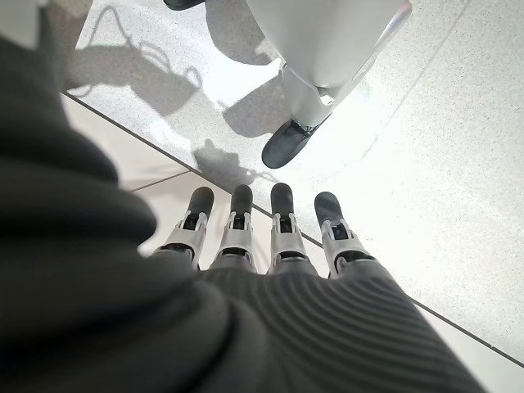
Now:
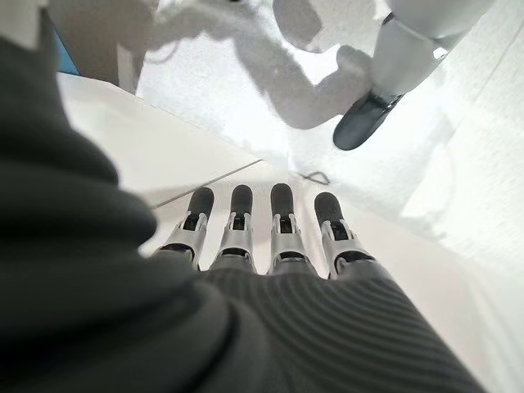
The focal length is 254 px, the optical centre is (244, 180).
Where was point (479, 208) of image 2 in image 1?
[375, 235]
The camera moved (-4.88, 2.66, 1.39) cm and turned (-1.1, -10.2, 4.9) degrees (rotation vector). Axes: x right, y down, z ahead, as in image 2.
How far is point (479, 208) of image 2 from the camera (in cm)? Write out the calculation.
Match in image 1: (375, 235)
Lens distortion: too large to triangulate
Estimated depth ≈ 48.0 cm
